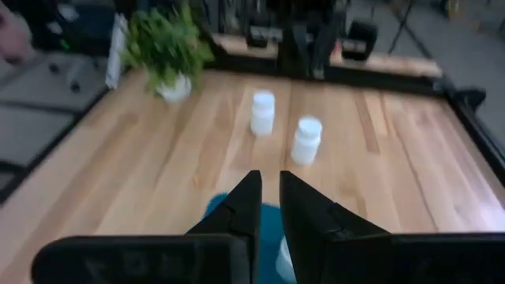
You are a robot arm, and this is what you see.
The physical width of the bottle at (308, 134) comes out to 4 cm.
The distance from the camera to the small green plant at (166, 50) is 44 cm.
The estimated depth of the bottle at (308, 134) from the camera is 38 cm.
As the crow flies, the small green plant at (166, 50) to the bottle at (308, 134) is 28 cm.
